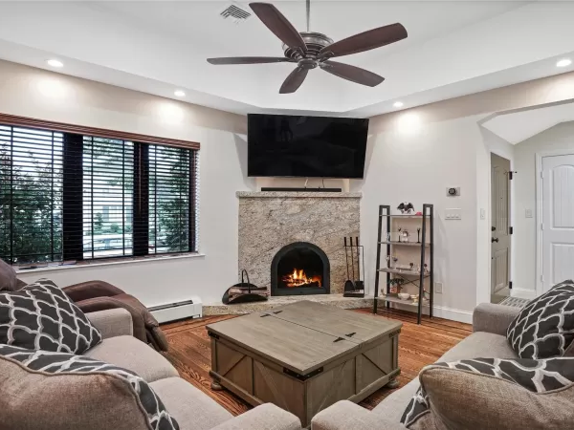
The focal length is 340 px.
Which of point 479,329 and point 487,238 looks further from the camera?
point 487,238

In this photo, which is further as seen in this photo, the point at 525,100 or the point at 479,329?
the point at 525,100

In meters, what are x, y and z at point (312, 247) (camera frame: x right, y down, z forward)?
(0.35, 0.45, 4.65)

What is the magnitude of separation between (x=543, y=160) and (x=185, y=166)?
4.91 m

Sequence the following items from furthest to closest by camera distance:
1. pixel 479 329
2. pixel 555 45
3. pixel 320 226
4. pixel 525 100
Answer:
pixel 320 226, pixel 525 100, pixel 555 45, pixel 479 329

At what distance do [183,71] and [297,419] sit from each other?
366cm

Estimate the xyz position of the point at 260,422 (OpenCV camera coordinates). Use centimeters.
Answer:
(-8, 61, 102)

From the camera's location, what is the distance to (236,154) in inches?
177

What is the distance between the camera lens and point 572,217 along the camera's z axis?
14.5 feet

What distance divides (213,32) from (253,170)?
1609mm

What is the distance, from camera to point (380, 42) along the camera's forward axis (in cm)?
213

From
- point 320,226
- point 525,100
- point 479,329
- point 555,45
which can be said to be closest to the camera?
point 479,329

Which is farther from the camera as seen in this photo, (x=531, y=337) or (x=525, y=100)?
(x=525, y=100)

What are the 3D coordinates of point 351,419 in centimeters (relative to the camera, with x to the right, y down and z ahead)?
(19, 61, 101)

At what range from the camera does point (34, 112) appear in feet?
10.6

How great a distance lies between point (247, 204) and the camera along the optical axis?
4508mm

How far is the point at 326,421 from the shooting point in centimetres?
102

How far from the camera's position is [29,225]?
3.27 metres

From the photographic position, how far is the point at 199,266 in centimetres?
424

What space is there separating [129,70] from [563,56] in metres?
3.89

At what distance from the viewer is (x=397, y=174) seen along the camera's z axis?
4.36m

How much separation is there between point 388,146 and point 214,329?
10.7 ft

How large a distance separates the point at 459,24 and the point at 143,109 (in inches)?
135
